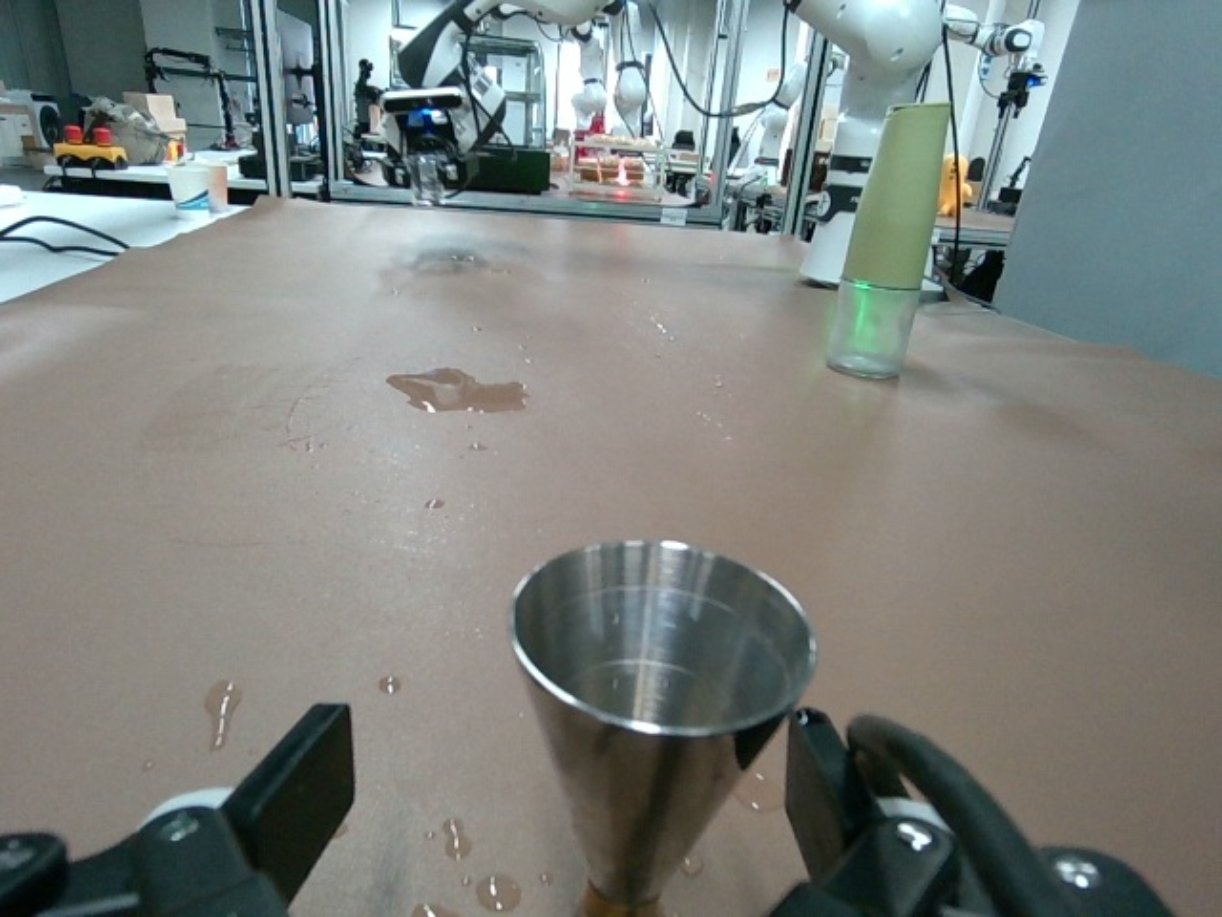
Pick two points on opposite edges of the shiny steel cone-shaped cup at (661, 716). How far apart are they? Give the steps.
Physical span: about 4.7 cm
Endpoints: (550, 748), (809, 676)
Apparent span = sqrt((809 - 550)^2 + (748 - 676)^2) = 269 px
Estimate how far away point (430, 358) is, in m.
0.63
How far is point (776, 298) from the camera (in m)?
1.02
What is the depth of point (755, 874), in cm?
20.8
